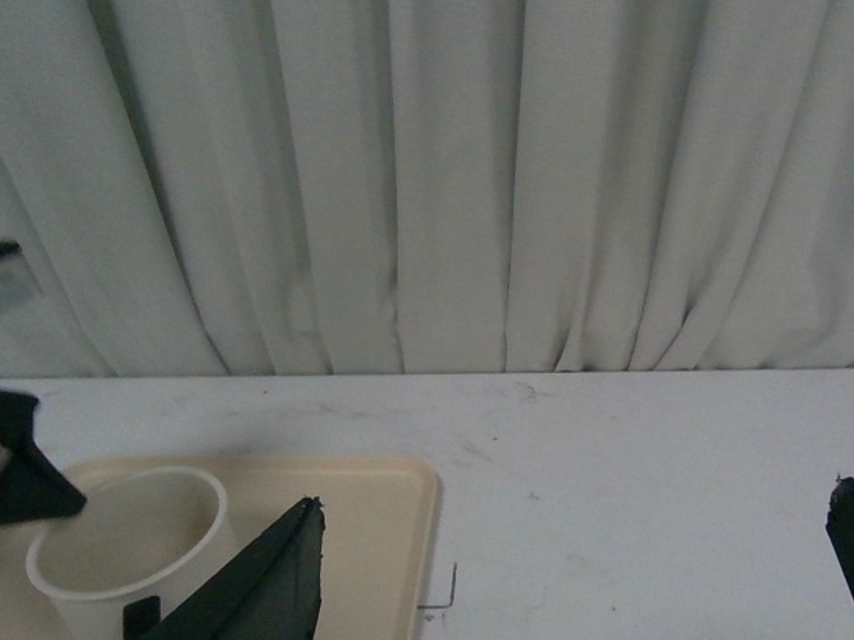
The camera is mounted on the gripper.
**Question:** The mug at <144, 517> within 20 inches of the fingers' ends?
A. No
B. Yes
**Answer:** B

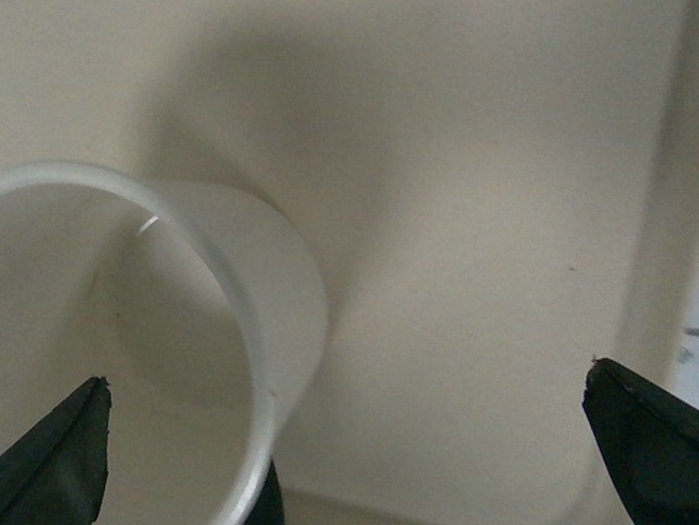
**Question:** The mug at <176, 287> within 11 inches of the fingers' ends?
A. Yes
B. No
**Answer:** A

